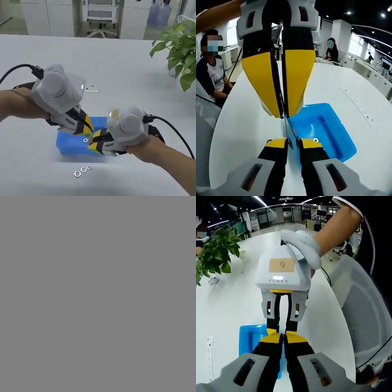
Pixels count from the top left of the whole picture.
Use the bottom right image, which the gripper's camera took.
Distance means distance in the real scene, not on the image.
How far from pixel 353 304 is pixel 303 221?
6288 mm

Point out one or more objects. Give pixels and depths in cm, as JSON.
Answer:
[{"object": "tan sticker", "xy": [281, 266], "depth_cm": 8.2}]

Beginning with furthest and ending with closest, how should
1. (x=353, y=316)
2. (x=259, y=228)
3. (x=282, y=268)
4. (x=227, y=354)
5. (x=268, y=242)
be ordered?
(x=259, y=228)
(x=268, y=242)
(x=353, y=316)
(x=227, y=354)
(x=282, y=268)

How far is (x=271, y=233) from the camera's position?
3.768 feet

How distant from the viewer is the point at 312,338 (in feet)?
0.823

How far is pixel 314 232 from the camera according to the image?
3.477m

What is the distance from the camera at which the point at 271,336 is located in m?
0.097

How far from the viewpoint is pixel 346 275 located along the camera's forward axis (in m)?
0.330

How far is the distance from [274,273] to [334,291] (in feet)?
1.281

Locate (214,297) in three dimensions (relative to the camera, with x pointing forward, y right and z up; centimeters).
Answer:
(36.7, -48.9, -1.9)

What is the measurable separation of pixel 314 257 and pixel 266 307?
0.121m

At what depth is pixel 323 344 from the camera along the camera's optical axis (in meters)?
0.236

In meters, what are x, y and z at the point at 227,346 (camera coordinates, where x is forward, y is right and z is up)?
(0.214, -0.247, -0.206)

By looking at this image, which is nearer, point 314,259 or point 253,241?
point 314,259

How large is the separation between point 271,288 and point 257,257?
641 mm

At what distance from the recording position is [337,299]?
0.384 m

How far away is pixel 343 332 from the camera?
9.97 inches

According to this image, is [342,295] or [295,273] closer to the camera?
[295,273]
